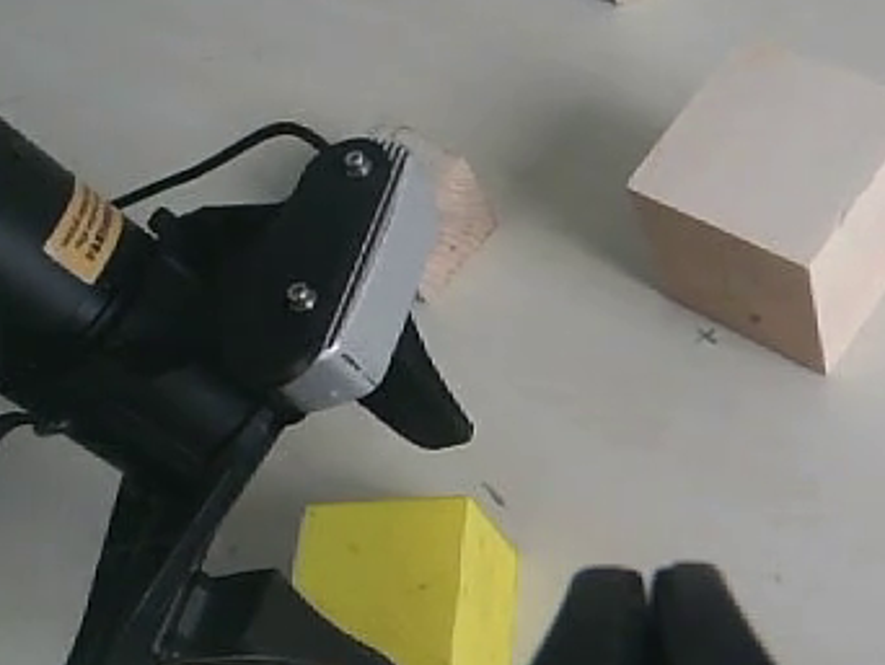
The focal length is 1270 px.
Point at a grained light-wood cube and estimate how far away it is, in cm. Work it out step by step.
Pixel: (782, 195)
Endpoints: (720, 322), (845, 72)
Apparent size = √((845 - 720)² + (322 - 72)²) = 280 px
True size ≈ 10.8 cm
Distance from the camera = focal length · true size / apparent size = 1270 · 10.8 / 280 = 49.0 cm
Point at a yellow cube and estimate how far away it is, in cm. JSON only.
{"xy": [410, 575], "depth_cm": 42.1}
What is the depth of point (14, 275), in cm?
31.1
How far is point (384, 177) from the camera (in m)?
0.333
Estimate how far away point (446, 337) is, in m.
0.542
